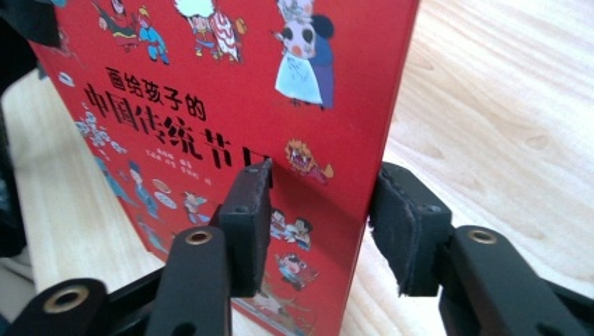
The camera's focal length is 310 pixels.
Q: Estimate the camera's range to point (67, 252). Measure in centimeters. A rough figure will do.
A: 29 cm
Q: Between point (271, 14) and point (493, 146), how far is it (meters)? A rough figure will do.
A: 0.23 m
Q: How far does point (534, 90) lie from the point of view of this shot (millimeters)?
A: 249 mm
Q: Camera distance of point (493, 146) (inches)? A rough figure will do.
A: 9 in
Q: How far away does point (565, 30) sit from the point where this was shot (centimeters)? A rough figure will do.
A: 27 cm
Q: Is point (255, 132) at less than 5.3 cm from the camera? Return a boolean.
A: false
